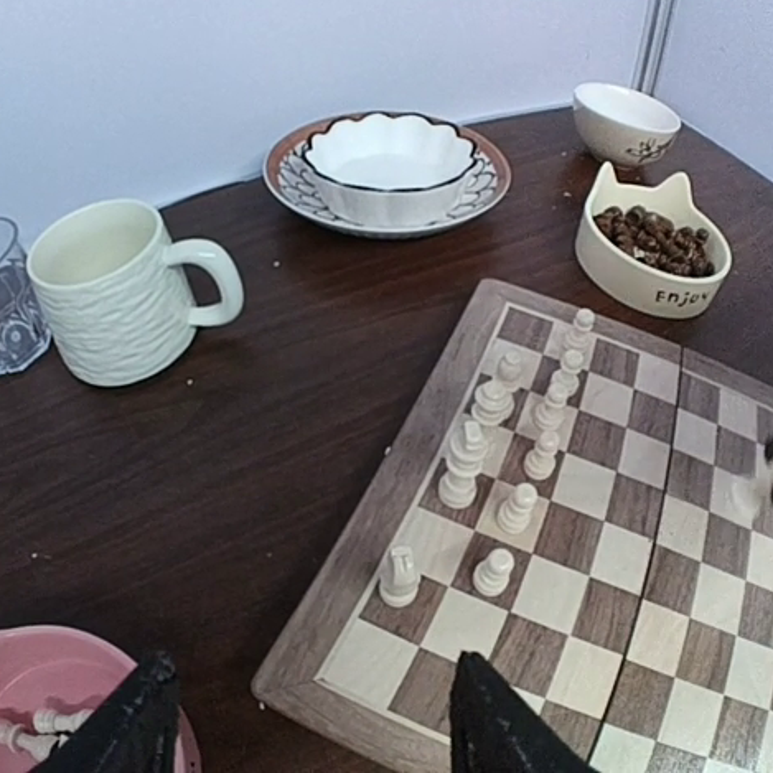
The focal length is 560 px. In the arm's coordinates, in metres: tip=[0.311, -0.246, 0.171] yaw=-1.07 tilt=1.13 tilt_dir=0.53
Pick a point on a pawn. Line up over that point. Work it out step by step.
Pawn: at (490, 579)
Going straight down, the gripper lands at: (336, 738)
Gap right in the image ≈ 0.068 m
Gap up in the image ≈ 0.062 m
Image right, in the arm's axes = (cos(yaw), sin(yaw)) = (cos(-1.07), sin(-1.07)) = (0.480, -0.877)
Image up, in the arm's axes = (-sin(yaw), cos(yaw)) = (0.877, 0.480)
Move = gap right × image right + gap up × image up = 0.068 × (0.480, -0.877) + 0.062 × (0.877, 0.480) = (0.087, -0.030) m
Goal = tip + move = (0.311, -0.246) + (0.087, -0.030) = (0.398, -0.276) m
Length of the move = √(0.087² + (-0.030)²) = 0.092 m
Lined up before moving (within 0.02 m)? 0.092 ≥ 0.02, so no
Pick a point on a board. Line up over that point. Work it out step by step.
Board: at (655, 623)
Going straight down, the gripper lands at: (336, 738)
Gap right in the image ≈ 0.148 m
Gap up in the image ≈ 0.033 m
Image right, in the arm's axes = (cos(yaw), sin(yaw)) = (cos(-1.07), sin(-1.07)) = (0.480, -0.877)
Image up, in the arm's axes = (-sin(yaw), cos(yaw)) = (0.877, 0.480)
Move = gap right × image right + gap up × image up = 0.148 × (0.480, -0.877) + 0.033 × (0.877, 0.480) = (0.100, -0.114) m
Goal = tip + move = (0.311, -0.246) + (0.100, -0.114) = (0.411, -0.360) m
Length of the move = √(0.100² + (-0.114)²) = 0.152 m
Lined up before moving (within 0.02 m)? 0.152 ≥ 0.02, so no
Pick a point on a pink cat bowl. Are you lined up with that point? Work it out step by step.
Pink cat bowl: at (15, 673)
Going straight down, the gripper lands at: (336, 738)
Gap right in the image ≈ -0.156 m
Gap up in the image ≈ 0.018 m
Image right, in the arm's axes = (cos(yaw), sin(yaw)) = (cos(-1.07), sin(-1.07)) = (0.480, -0.877)
Image up, in the arm's axes = (-sin(yaw), cos(yaw)) = (0.877, 0.480)
Move = gap right × image right + gap up × image up = -0.156 × (0.480, -0.877) + 0.018 × (0.877, 0.480) = (-0.059, 0.145) m
Goal = tip + move = (0.311, -0.246) + (-0.059, 0.145) = (0.252, -0.101) m
Length of the move = √((-0.059)² + 0.145²) = 0.157 m
Lined up (within 0.02 m)? 0.157 ≥ 0.02, so no
